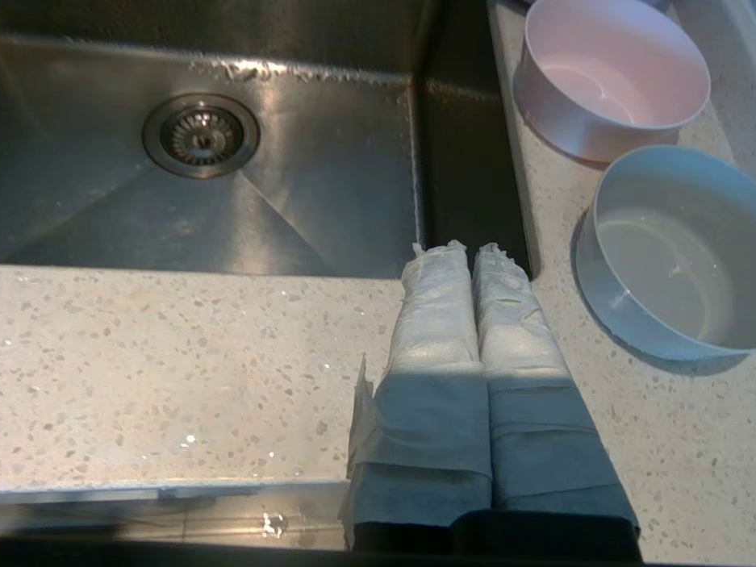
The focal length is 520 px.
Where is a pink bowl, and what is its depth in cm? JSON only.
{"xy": [612, 77], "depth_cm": 36.6}
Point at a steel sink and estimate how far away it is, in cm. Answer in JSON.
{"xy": [99, 217], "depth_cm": 49.6}
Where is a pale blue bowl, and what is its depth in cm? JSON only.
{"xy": [697, 255], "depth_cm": 30.6}
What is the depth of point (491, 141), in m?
0.37
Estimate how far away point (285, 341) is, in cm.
24.1
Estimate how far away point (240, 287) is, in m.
0.25
